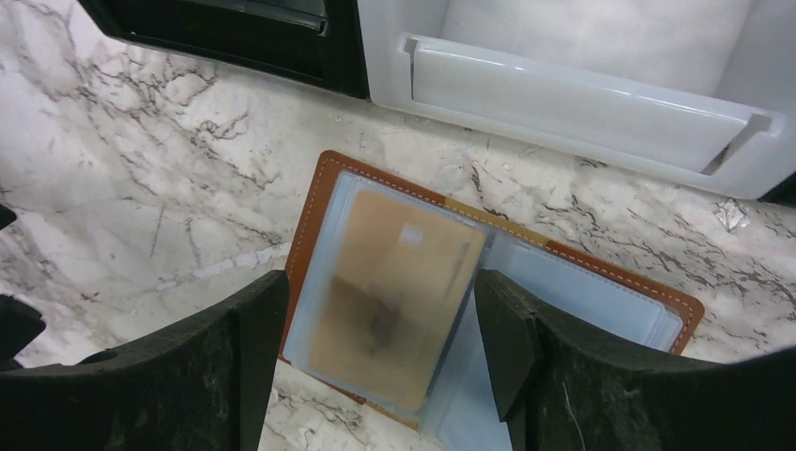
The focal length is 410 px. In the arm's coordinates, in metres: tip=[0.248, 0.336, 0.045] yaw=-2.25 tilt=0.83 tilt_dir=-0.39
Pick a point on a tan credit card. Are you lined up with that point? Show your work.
Tan credit card: at (410, 251)
Where the gripper would land if lowered straight down: (398, 268)
Gap right in the image ≈ 0.006 m
Gap up in the image ≈ 0.007 m
Image right, in the arm's axes = (cos(yaw), sin(yaw)) = (cos(-2.25), sin(-2.25)) = (-0.628, -0.778)
Image up, in the arm's axes = (-sin(yaw), cos(yaw)) = (0.778, -0.628)
Move = gap right × image right + gap up × image up = 0.006 × (-0.628, -0.778) + 0.007 × (0.778, -0.628) = (0.002, -0.009) m
New position = tip + move = (0.248, 0.336) + (0.002, -0.009) = (0.250, 0.327) m
Distance to move = √(0.002² + (-0.009)²) = 0.009 m
Lined up (within 0.02 m)? 0.009 < 0.02, so yes
